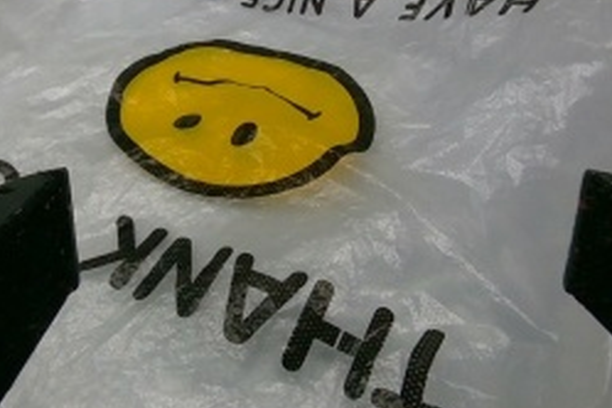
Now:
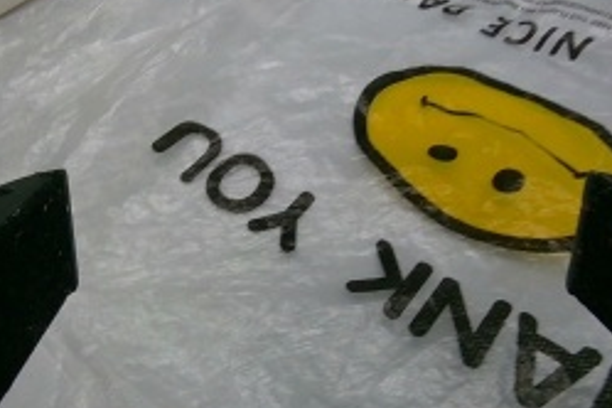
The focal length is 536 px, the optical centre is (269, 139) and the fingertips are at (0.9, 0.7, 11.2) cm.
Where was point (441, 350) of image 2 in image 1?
[158, 307]
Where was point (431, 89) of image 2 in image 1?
[185, 65]
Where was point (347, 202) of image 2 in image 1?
[91, 187]
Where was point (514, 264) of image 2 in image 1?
[247, 210]
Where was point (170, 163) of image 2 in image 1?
out of view
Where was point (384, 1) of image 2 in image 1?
out of view
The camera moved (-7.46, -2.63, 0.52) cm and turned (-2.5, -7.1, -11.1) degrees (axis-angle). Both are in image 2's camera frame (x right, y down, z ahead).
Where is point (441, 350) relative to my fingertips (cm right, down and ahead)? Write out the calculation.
In image 1: (158, 307)
Lens distortion: small
Corrected for the turn = (158, 307) rotated by (2.5, 7.1, 11.1) degrees = (200, 261)
Shift in x = 200 - 441 = -241 px
Pixels from centre = 200 - 269 = -69 px
Depth = (focal length * move right - pixels from centre * move ahead) / shift = (536 * (-7.46) - (-69) * 0.52) / (-241) = (-3998.56 - (-35.88)) / (-241) = -3962.68 / (-241) = 16.4 cm
Right of the camera = (x - centre x) * depth / focal length = (441 - 269) * 16.4 / 536 = 5.3 cm
Down from the camera = (y - centre y) * depth / focal length = (350 - 139) * 16.4 / 536 = 6.5 cm
From the fingertips = (right, down, depth) - fingertips = (5.3, 6.5, 16.4) - (0.9, 0.7, 11.2) = (4.4, 5.8, 5.2) cm
Between the fingers? no
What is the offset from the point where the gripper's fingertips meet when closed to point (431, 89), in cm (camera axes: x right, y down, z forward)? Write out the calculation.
In image 1: (185, 65)
Lens distortion: small
Corrected for the turn = (185, 65) rotated by (2.5, 7.1, 11.1) degrees = (269, 34)
Shift in x = 269 - 431 = -162 px
Pixels from centre = 269 - 269 = 0 px
Depth = (focal length * move right - pixels from centre * move ahead) / shift = (536 * (-7.46) - 0 * 0.52) / (-162) = (-3998.56 - 0) / (-162) = -3998.56 / (-162) = 24.7 cm
Right of the camera = (x - centre x) * depth / focal length = (431 - 269) * 24.7 / 536 = 7.5 cm
Down from the camera = (y - centre y) * depth / focal length = (89 - 139) * 24.7 / 536 = -2.3 cm
From the fingertips = (right, down, depth) - fingertips = (7.5, -2.3, 24.7) - (0.9, 0.7, 11.2) = (6.6, -3.0, 13.5) cm
Between the fingers? no
